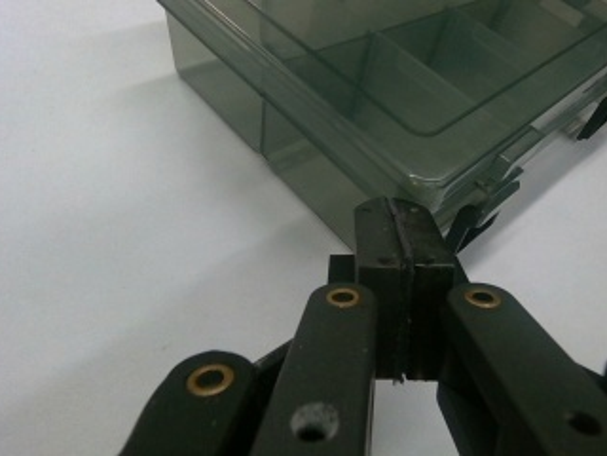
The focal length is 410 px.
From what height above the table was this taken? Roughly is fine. 117 mm
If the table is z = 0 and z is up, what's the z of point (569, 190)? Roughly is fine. 0 mm
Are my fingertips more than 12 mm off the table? Yes
